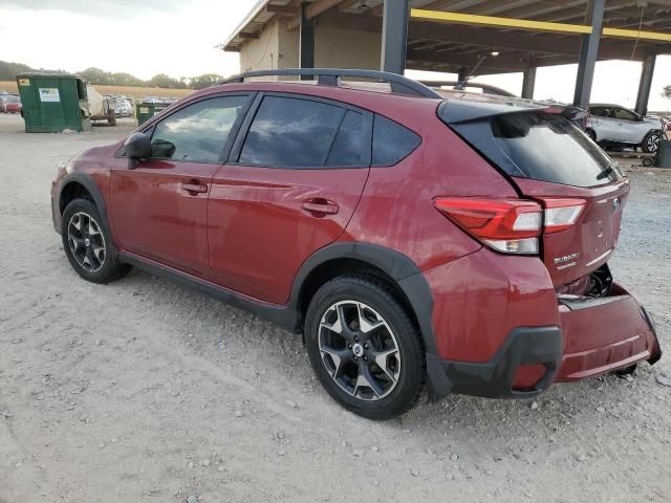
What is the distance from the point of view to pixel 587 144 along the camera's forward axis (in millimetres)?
2723

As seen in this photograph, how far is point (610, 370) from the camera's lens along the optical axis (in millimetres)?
2498

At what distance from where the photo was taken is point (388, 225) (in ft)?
7.57

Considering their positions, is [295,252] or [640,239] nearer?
[295,252]

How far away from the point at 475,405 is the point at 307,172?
1526 mm

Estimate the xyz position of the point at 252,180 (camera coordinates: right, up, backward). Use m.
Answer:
(-0.46, 0.39, -2.87)

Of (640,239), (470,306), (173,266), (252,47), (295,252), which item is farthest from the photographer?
(252,47)

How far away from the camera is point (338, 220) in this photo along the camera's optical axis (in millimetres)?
2475

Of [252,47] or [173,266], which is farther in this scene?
[252,47]

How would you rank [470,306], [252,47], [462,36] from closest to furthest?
1. [470,306]
2. [462,36]
3. [252,47]

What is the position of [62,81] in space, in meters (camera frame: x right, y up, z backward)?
(-10.48, 6.54, -19.86)

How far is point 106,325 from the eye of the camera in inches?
139

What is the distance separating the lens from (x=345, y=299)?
2529 millimetres

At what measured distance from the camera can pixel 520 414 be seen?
271cm

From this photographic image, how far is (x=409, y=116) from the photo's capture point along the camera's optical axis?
2404mm

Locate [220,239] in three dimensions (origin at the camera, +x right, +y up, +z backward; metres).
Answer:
(-0.68, 0.07, -3.06)

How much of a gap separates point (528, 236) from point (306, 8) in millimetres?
12536

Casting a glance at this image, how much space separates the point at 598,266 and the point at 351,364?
4.33ft

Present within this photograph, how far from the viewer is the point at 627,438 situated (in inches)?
99.1

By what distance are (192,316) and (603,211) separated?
2.69 meters

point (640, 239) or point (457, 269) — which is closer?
point (457, 269)

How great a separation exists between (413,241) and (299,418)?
1.10 meters

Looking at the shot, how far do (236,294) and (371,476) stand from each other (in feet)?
4.43
